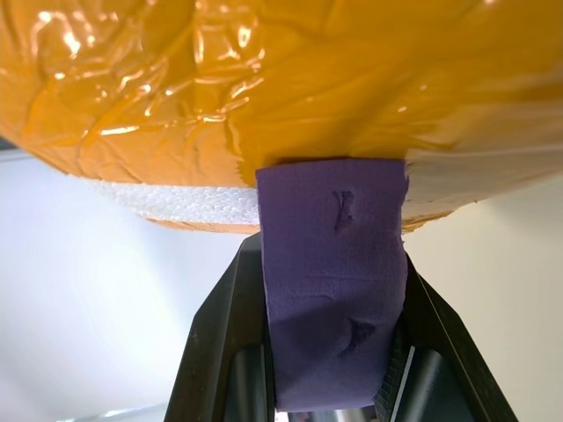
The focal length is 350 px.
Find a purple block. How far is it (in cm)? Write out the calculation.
Position in the image: (335, 259)
Endpoints: (266, 289), (405, 279)
Size in pixels = √((405 - 266)² + (289 - 279)²) = 139 px
Actual size ≈ 2.5 cm
Distance = focal length × actual size / size in pixels = 350 × 2.5 / 139 = 6.3 cm
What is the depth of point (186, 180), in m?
0.073
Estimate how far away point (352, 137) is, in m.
0.055
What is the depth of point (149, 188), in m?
0.079
